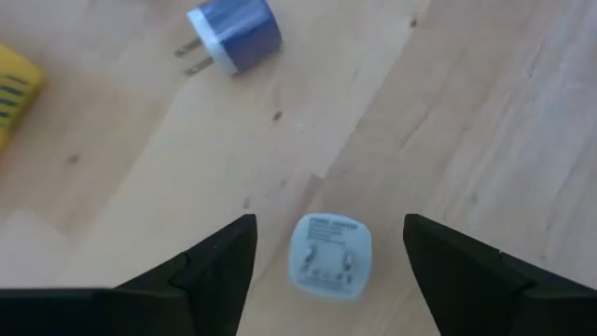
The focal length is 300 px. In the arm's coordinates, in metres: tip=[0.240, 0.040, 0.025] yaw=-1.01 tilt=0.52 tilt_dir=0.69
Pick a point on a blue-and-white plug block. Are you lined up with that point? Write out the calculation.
Blue-and-white plug block: at (235, 24)
Where the gripper would land: (328, 223)
Error right in the picture ≈ -0.038 m
Error up in the picture ≈ 0.084 m
Picture right, in the arm's axes = (cos(yaw), sin(yaw)) = (cos(-1.01), sin(-1.01)) = (0.532, -0.847)
Picture up, in the arm's axes = (-sin(yaw), cos(yaw)) = (0.847, 0.532)
Move = error right × picture right + error up × picture up = -0.038 × (0.532, -0.847) + 0.084 × (0.847, 0.532) = (0.051, 0.077) m
Goal = tip + move = (0.240, 0.040) + (0.051, 0.077) = (0.291, 0.117) m
Distance to move = √(0.051² + 0.077²) = 0.092 m
Lined up (within 0.02 m)? 0.092 ≥ 0.02, so no
